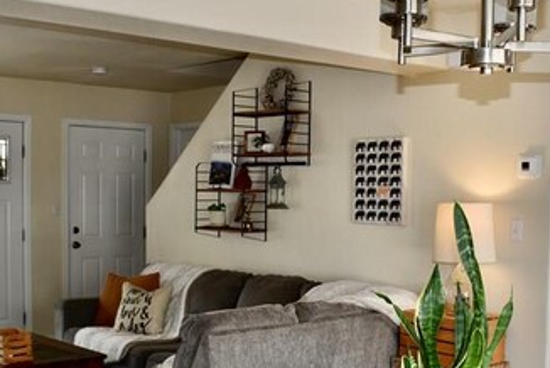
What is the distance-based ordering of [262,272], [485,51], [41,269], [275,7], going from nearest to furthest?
[485,51]
[275,7]
[262,272]
[41,269]

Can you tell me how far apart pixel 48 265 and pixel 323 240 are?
336 cm

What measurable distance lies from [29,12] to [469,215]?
2225 millimetres

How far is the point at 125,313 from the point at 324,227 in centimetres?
151

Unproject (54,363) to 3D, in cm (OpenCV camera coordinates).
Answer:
(-118, 97, 470)

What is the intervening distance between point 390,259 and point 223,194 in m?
1.89

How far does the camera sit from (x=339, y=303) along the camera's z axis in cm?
435

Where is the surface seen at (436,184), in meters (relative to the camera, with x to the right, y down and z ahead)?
(0.90, 0.00, 4.78)

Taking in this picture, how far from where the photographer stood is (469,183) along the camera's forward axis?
4583 mm

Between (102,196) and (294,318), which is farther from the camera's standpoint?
(102,196)

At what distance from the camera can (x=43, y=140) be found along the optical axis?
313 inches

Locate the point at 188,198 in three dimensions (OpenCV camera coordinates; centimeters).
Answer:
(-68, 12, 688)

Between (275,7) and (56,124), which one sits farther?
(56,124)

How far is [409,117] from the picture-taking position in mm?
4976

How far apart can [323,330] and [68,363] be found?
62.2 inches

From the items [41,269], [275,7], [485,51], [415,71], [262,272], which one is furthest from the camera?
[41,269]

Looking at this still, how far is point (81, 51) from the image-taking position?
6.22 m

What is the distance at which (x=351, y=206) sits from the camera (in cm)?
540

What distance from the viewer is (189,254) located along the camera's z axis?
6830mm

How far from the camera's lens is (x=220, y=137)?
657cm

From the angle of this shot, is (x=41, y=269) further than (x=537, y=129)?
Yes

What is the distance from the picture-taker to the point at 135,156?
854cm

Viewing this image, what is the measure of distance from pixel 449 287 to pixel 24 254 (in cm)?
467
